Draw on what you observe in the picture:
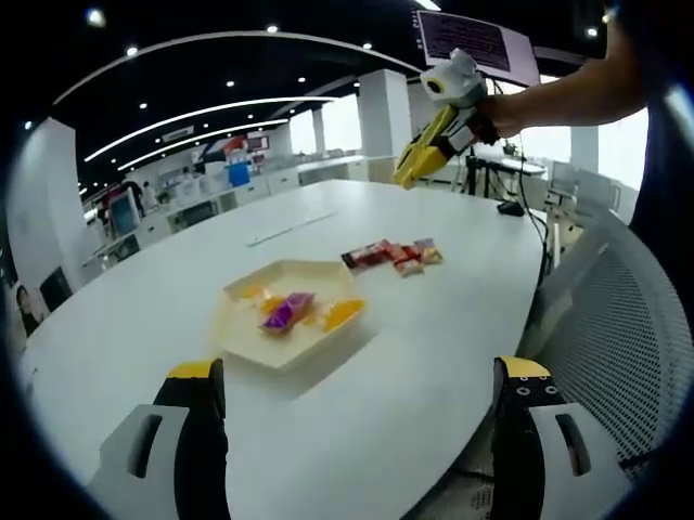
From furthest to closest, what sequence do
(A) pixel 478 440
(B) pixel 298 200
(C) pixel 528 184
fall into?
(C) pixel 528 184 → (B) pixel 298 200 → (A) pixel 478 440

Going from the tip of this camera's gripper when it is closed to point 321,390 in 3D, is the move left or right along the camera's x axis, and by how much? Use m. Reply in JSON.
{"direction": "left", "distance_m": 0.032}

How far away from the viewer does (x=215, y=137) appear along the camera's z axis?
505.7 cm

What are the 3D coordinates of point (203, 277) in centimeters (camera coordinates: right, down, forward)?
(-33.3, 3.1, 41.8)

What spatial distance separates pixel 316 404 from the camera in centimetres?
18.3

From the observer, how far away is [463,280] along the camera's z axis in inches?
13.13

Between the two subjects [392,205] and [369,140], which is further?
[369,140]

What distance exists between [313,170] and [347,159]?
0.68 metres

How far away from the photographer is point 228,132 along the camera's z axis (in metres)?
5.17

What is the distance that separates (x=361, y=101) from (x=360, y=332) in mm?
5016

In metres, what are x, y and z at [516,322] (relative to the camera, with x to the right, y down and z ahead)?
(0.206, 0.075, 0.237)

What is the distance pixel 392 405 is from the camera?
176 millimetres

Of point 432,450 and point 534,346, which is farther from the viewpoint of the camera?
point 534,346

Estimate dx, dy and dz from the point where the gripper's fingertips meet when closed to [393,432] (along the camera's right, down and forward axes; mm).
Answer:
(33, 90, 27)

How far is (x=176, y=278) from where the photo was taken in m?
0.42

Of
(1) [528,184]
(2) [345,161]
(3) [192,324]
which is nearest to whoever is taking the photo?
(3) [192,324]

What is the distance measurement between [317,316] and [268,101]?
6075mm

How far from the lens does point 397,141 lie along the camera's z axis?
393.4 centimetres

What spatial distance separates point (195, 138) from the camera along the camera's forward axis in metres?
4.49

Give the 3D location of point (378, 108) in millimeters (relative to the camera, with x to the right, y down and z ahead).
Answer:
(434, -3020, 3720)

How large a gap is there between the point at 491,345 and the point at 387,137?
447.3 centimetres

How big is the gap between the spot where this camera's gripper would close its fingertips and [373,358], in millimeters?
117

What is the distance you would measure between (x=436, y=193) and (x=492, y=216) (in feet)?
1.02

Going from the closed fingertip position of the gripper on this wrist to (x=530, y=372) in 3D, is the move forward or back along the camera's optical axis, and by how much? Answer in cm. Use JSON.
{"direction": "back", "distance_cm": 4.8}

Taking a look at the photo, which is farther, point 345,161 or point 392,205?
point 345,161

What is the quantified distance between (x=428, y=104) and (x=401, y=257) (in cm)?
525.3

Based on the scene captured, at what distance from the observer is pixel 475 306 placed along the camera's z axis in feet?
0.91
